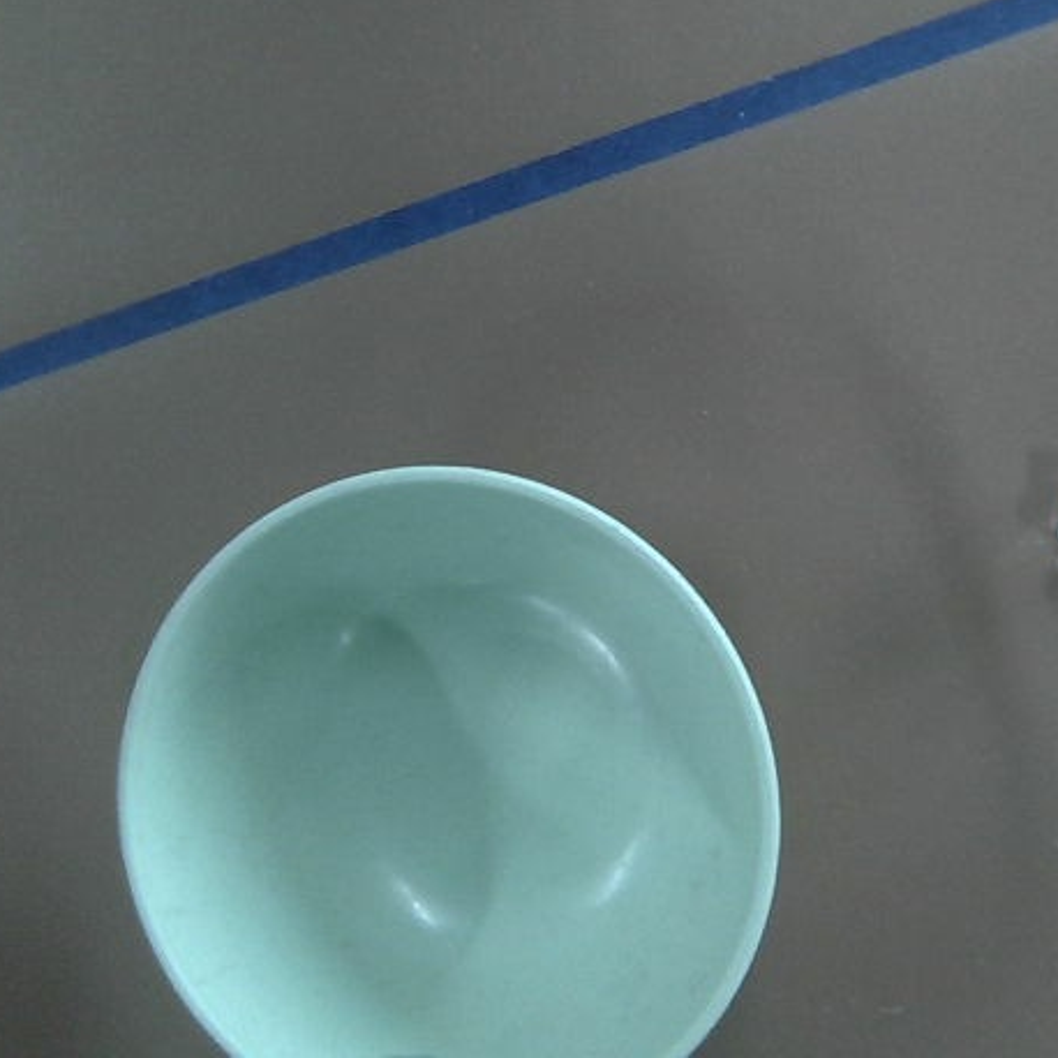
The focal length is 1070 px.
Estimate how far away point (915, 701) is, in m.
0.25
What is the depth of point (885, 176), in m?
0.25
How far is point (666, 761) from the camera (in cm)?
25.6
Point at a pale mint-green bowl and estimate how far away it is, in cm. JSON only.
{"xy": [451, 781], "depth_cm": 26.1}
